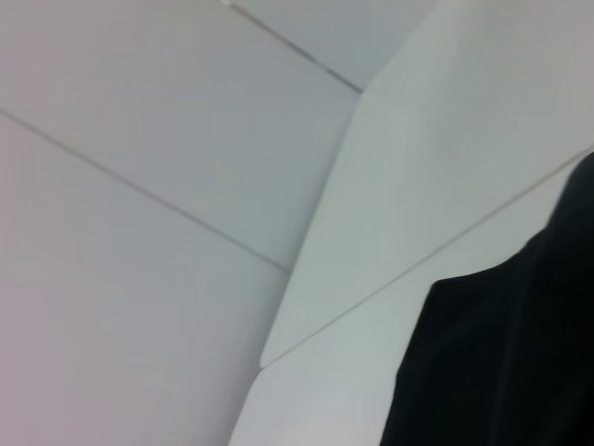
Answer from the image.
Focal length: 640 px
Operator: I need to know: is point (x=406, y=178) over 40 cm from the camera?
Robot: yes
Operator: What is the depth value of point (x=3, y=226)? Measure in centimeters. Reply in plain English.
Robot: The distance between the lens and point (x=3, y=226) is 87.7 cm.
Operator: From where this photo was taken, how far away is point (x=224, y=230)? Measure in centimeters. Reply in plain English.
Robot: The camera is separated from point (x=224, y=230) by 100.4 cm.
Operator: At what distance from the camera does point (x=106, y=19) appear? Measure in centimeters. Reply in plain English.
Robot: Looking through the camera, point (x=106, y=19) is about 105.2 cm away.
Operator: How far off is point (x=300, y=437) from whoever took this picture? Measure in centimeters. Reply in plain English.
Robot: The camera is separated from point (x=300, y=437) by 62.1 cm.
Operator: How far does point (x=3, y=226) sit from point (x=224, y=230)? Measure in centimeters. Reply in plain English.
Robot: The distance separating point (x=224, y=230) and point (x=3, y=226) is roughly 30.3 cm.
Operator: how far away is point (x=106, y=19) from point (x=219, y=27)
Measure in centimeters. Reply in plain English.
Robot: Taking depth into account, point (x=219, y=27) and point (x=106, y=19) are 18.9 cm apart.
